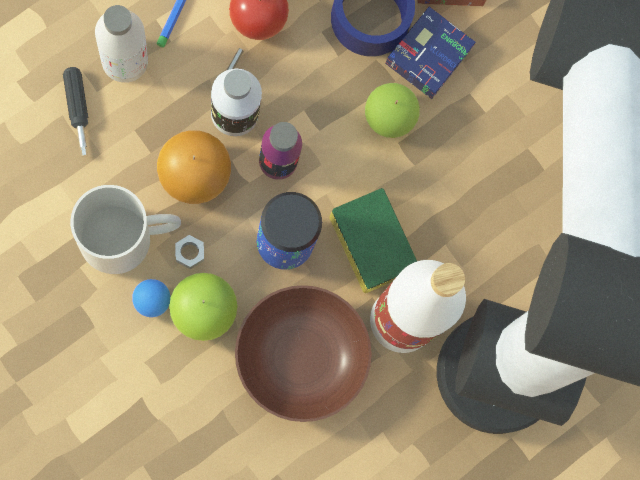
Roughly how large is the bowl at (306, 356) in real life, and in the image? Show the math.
Physical size ≈ 15.1 cm
Endpoints: (255, 305), (351, 401)
Apparent size = √((351 - 255)² + (401 - 305)²) = 136 px
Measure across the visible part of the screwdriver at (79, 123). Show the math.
Physical size ≈ 10.5 cm
Endpoints: (71, 67), (84, 156)
Apparent size = √((84 - 71)² + (156 - 67)²) = 90 px
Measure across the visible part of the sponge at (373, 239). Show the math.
Physical size ≈ 6.9 cm
Endpoints: (346, 252), (401, 227)
Apparent size = √((401 - 346)² + (252 - 227)²) = 60 px
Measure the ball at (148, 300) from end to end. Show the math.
Physical size ≈ 4.1 cm
Endpoints: (138, 311), (164, 285)
Apparent size = √((164 - 138)² + (311 - 285)²) = 37 px
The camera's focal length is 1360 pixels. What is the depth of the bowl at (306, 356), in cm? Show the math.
Depth = focal length · physical size / apparent size = 1360 · 15.1 / 136 = 151.0 cm
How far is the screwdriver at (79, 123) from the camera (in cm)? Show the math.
Depth = focal length · physical size / apparent size = 1360 · 10.5 / 90 = 158.7 cm
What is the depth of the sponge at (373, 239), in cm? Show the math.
Depth = focal length · physical size / apparent size = 1360 · 6.9 / 60 = 156.4 cm
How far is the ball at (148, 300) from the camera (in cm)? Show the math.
Depth = focal length · physical size / apparent size = 1360 · 4.1 / 37 = 150.7 cm
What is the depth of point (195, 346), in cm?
154.0
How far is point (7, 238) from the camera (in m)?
1.54
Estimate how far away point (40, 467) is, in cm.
150.1
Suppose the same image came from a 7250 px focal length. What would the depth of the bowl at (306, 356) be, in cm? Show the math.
Depth = focal length · physical size / apparent size = 7250 · 15.1 / 136 = 805.0 cm
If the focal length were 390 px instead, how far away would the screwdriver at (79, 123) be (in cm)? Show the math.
Depth = focal length · physical size / apparent size = 390 · 10.5 / 90 = 45.5 cm
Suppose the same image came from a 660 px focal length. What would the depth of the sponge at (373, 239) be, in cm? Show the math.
Depth = focal length · physical size / apparent size = 660 · 6.9 / 60 = 75.9 cm
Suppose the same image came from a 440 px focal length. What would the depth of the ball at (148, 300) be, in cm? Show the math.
Depth = focal length · physical size / apparent size = 440 · 4.1 / 37 = 48.8 cm
